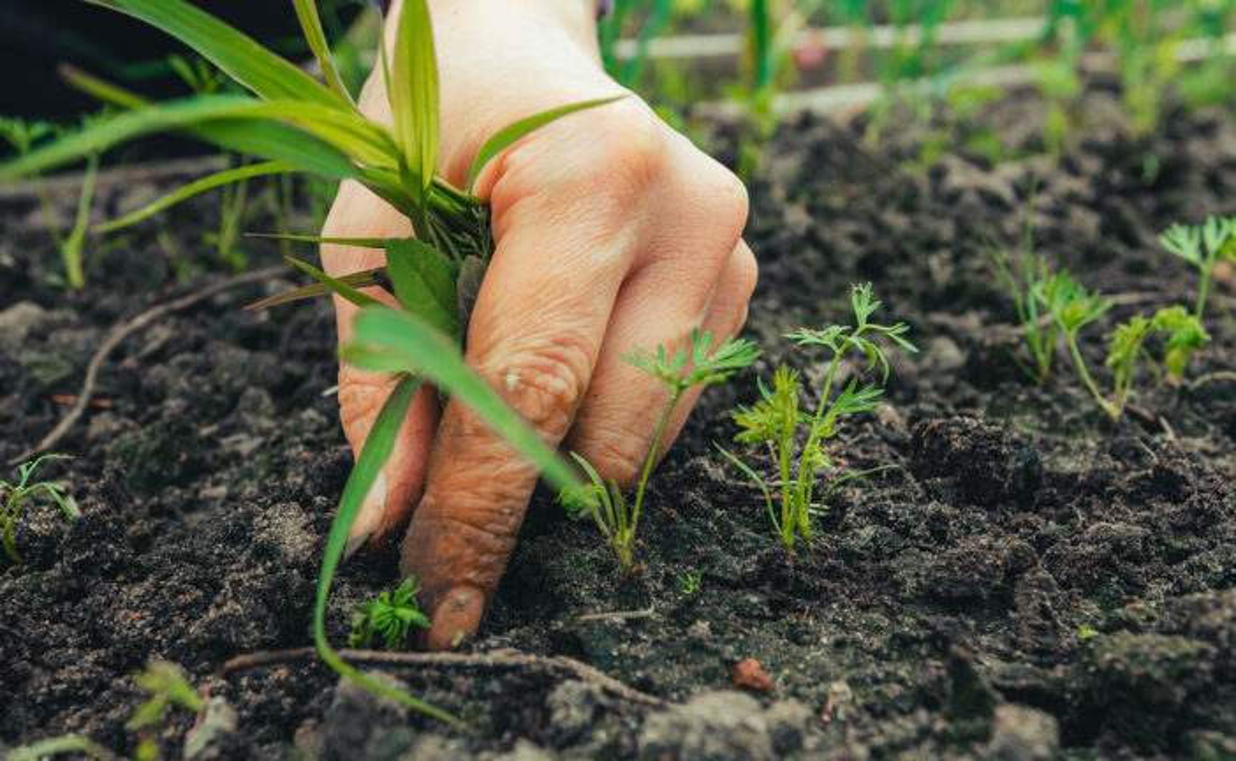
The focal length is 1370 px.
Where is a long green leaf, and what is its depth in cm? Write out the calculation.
Location: (342, 531)
Opposite edges: (360, 682), (405, 376)
Apparent size = √((405 − 360)² + (682 − 376)²) = 309 px
True size ≈ 4.8 cm
Distance from the camera = focal length × true size ÷ apparent size = 1370 × 4.8 ÷ 309 = 21.3 cm
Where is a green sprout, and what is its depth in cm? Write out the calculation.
Location: (819, 425)
Opposite edges: (770, 517), (868, 284)
Apparent size = √((868 − 770)² + (517 − 284)²) = 253 px
True size ≈ 4.5 cm
Distance from the camera = focal length × true size ÷ apparent size = 1370 × 4.5 ÷ 253 = 24.4 cm
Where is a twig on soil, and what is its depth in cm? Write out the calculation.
Location: (463, 664)
Opposite edges: (228, 661), (664, 703)
Apparent size = √((664 − 228)² + (703 − 661)²) = 438 px
True size ≈ 7.2 cm
Distance from the camera = focal length × true size ÷ apparent size = 1370 × 7.2 ÷ 438 = 22.5 cm
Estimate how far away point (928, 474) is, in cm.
28.3
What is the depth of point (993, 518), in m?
0.269
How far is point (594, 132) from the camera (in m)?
0.244
